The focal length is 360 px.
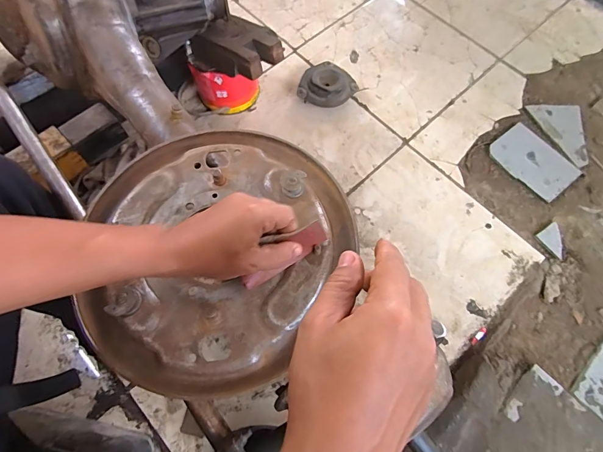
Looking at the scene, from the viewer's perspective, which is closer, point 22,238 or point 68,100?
point 22,238

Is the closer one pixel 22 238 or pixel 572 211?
pixel 22 238

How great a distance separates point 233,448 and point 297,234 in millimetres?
209

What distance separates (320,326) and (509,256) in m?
0.726

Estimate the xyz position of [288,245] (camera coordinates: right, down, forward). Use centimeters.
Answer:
(-1.4, 2.0, 36.4)

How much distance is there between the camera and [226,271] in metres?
0.335

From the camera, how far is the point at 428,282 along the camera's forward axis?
766 millimetres

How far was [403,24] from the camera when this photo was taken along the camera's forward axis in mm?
1054

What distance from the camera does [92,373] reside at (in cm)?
68.7

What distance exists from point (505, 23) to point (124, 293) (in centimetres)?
119.5

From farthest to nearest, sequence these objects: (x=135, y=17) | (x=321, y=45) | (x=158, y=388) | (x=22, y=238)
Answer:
1. (x=321, y=45)
2. (x=135, y=17)
3. (x=158, y=388)
4. (x=22, y=238)

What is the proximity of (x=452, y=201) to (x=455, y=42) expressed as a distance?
501 mm

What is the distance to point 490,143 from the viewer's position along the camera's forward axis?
893 mm

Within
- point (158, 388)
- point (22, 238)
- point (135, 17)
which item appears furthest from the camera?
point (135, 17)

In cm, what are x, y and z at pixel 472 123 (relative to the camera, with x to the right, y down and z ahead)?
(42.8, -25.8, 91.1)

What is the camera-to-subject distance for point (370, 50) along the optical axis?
99.6 centimetres

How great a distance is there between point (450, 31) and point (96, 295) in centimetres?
110.9

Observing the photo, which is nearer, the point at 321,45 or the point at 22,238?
the point at 22,238

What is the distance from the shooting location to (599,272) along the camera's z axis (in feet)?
2.535

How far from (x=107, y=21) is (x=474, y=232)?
0.782 m

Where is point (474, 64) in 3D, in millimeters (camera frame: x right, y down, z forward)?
(466, -436, 983)

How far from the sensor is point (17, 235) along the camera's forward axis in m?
0.281

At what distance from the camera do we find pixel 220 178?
424mm
